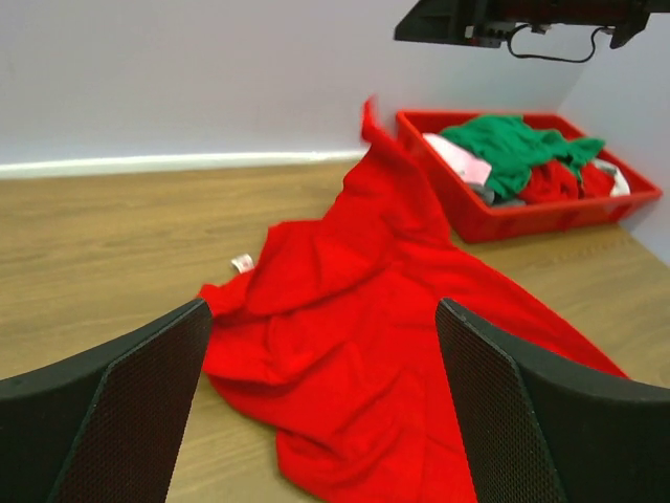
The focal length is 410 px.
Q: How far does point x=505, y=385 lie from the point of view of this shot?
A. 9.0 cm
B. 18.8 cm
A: A
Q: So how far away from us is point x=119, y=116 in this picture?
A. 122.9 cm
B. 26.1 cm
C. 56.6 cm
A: C
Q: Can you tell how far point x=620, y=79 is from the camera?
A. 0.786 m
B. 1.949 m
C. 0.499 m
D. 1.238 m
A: A
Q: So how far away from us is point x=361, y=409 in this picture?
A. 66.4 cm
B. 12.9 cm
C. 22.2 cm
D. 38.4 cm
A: D
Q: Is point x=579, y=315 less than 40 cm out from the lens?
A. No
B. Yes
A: A
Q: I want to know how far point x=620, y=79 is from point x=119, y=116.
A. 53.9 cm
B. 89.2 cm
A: B
